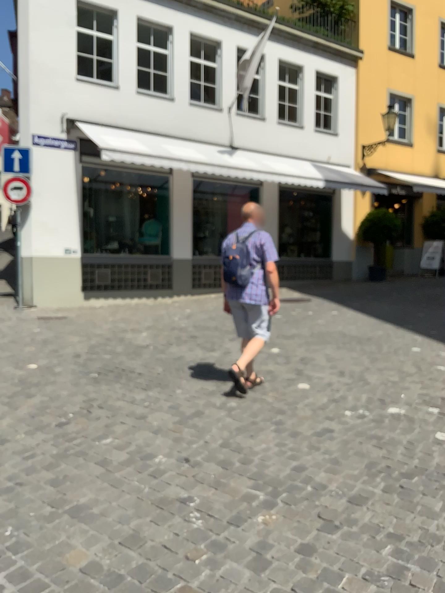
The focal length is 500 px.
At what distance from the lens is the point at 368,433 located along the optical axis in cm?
351

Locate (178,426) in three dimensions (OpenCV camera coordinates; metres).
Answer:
(-0.32, 0.94, 3.57)

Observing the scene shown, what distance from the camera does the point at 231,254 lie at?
4207 mm

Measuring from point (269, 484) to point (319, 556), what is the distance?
627mm

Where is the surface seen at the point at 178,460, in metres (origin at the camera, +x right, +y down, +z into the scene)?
(-0.27, 1.00, 3.03)

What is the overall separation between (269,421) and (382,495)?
114 centimetres

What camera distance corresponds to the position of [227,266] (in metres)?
4.26

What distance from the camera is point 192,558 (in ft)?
7.03

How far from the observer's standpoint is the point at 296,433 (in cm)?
347

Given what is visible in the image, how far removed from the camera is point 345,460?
3.06 m

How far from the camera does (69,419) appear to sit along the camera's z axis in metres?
3.69

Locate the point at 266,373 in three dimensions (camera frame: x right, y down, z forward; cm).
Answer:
(42, 77, 491)

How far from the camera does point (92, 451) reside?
317cm

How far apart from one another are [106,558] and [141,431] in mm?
1368

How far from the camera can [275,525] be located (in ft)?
7.76

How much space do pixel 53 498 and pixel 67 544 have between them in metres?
0.43
